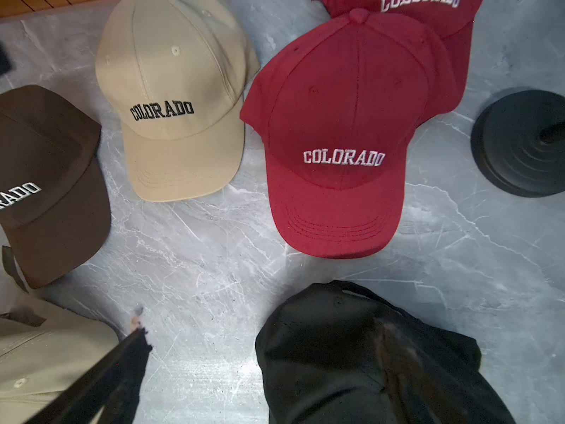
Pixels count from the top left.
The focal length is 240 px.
[request] what's the forward distance to the black disc from the fingertips along the tool axis
A. 2 centimetres
B. 4 centimetres
C. 9 centimetres
D. 19 centimetres
[reply] D
[request] In order to align with the black disc, should the arm translate left or right?
A. left
B. right
[reply] B
